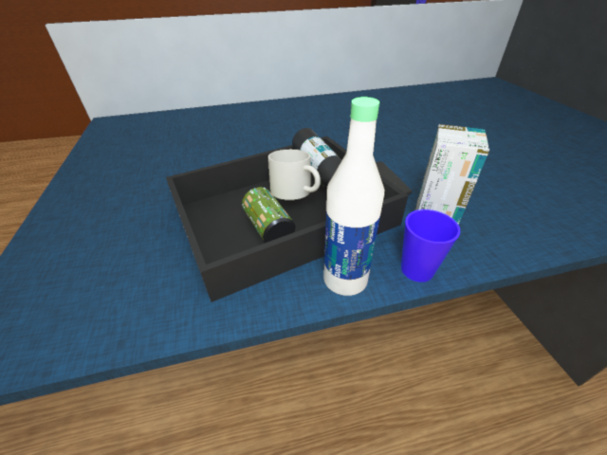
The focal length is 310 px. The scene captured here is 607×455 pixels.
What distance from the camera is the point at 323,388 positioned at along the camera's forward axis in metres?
1.27

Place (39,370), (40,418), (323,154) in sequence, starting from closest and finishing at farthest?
(39,370) < (323,154) < (40,418)

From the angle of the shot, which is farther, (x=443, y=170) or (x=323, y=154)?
(x=323, y=154)

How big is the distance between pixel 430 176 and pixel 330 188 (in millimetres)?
210

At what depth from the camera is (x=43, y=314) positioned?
49.5 cm

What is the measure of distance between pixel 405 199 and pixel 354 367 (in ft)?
3.24

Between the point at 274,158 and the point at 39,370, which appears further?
the point at 274,158

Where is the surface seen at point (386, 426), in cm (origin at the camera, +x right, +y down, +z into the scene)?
(31.2, 74.7, 116.7)

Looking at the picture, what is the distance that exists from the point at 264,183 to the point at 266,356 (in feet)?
3.02

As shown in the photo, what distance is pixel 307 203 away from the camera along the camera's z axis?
0.70 metres

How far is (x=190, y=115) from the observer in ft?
3.65

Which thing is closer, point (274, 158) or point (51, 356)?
point (51, 356)

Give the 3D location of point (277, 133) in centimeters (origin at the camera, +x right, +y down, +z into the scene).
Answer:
(-8.3, -30.0, 98.7)

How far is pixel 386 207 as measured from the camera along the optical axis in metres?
0.58

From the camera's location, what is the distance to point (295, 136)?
0.70 meters

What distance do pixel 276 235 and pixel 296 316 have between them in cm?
15.7

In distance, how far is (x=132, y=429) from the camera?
117.1 centimetres

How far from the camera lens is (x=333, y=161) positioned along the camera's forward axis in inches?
24.72

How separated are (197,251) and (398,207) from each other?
37.7cm

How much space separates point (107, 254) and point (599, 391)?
5.902ft

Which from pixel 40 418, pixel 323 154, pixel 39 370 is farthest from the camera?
pixel 40 418

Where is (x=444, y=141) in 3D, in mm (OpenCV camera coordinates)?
(220, -134, 485)

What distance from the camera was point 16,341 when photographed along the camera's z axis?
18.13 inches
